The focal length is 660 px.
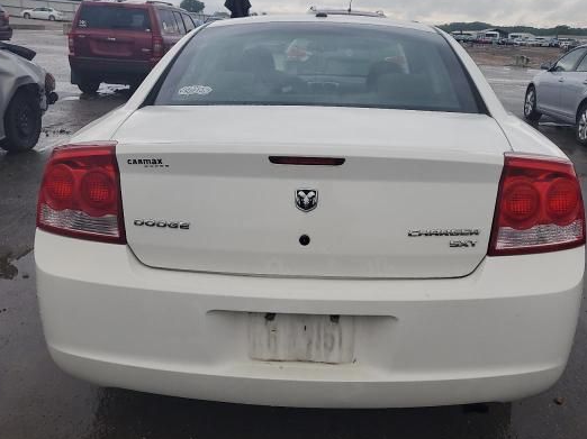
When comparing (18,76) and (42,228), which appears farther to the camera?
(18,76)

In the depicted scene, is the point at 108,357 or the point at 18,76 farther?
the point at 18,76

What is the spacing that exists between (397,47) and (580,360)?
5.91ft

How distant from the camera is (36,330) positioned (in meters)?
3.45

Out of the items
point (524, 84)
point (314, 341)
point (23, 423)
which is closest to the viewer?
point (314, 341)

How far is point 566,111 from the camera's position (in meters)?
10.7

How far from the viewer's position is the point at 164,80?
120 inches

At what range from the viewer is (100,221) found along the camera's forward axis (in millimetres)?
2214

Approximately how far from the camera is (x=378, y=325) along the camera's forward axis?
2100mm

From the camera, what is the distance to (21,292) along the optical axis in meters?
3.94

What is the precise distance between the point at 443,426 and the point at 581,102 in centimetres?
871

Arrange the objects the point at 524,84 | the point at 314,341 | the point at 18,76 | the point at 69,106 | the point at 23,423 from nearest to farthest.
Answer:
1. the point at 314,341
2. the point at 23,423
3. the point at 18,76
4. the point at 69,106
5. the point at 524,84

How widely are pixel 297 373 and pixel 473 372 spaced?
0.58 m

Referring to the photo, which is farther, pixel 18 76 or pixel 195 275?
pixel 18 76

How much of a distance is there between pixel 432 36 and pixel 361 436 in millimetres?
2043

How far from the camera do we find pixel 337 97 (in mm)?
2845

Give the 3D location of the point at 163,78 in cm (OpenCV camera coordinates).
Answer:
(-59, -65, 305)

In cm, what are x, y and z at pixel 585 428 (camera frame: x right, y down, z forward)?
(120, 86, 271)

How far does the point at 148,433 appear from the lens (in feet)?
8.53

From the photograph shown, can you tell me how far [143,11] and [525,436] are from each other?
1293cm

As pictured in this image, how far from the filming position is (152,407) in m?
2.77

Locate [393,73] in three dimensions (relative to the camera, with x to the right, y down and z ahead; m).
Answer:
(0.45, -0.66, 3.01)

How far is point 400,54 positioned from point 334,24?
0.45 m
